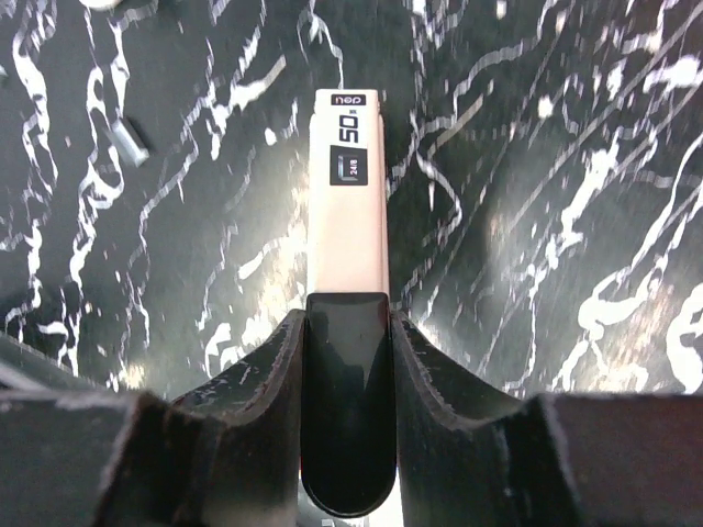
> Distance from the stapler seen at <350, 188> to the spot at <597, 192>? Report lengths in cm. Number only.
12.6
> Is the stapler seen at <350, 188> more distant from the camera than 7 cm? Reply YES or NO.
YES
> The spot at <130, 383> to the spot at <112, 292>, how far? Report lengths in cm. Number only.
6.2
